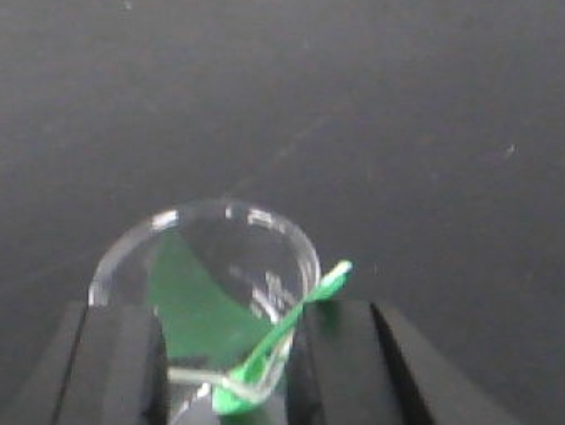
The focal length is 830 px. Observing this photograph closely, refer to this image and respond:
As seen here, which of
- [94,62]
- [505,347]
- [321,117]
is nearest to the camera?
[505,347]

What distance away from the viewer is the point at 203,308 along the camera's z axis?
205mm

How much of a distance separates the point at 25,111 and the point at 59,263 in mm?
96

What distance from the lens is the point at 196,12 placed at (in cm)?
39.0

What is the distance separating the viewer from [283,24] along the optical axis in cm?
37.4

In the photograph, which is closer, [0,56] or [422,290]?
[422,290]

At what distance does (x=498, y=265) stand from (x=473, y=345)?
0.032 meters

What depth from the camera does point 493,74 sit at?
12.95 inches

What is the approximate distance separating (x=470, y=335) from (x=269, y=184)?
0.292 feet

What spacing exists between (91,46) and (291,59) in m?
0.096

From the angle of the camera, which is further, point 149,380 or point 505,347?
point 505,347

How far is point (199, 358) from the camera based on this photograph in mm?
213

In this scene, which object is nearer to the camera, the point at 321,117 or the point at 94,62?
the point at 321,117

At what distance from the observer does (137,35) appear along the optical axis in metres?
0.379

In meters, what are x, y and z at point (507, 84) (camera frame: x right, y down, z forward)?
(0.086, -0.049, 0.324)

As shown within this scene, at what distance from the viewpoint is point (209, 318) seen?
0.678 feet

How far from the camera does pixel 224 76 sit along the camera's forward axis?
347 millimetres

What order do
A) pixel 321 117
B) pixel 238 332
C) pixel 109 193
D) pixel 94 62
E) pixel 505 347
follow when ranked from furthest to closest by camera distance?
pixel 94 62
pixel 321 117
pixel 109 193
pixel 505 347
pixel 238 332

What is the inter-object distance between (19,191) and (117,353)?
0.219m

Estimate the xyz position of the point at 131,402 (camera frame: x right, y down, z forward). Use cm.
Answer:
(-1.6, 2.0, 9.1)

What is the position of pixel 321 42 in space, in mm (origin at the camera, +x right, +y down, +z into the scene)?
(18, -74, 359)

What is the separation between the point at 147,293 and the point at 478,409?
0.122 metres

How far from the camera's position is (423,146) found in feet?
0.987
